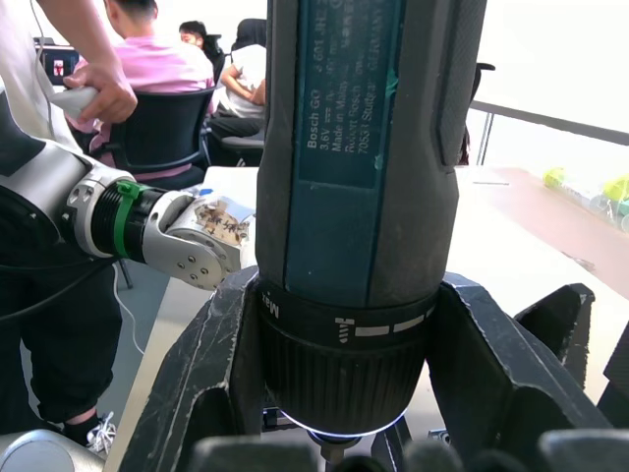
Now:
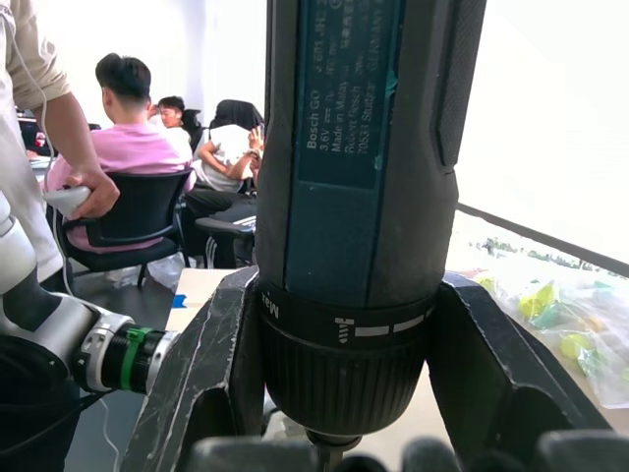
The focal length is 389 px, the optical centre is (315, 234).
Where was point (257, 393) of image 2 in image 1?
on the gripper
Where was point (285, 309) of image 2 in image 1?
on the gripper
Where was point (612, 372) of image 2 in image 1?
out of view
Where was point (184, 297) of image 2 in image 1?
[210, 191]
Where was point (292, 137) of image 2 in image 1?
on the gripper
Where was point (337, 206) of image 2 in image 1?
moved
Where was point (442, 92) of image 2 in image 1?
on the gripper
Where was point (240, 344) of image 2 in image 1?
on the gripper
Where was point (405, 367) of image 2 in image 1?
on the gripper
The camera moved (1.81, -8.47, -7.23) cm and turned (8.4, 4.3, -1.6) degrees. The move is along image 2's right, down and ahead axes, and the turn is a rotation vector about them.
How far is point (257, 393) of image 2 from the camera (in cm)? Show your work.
In image 1: it moves with the camera, so can't triangulate
Depth ≈ 7.4 cm
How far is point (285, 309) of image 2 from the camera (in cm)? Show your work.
In image 1: it moves with the camera, so can't triangulate
Depth ≈ 7.2 cm
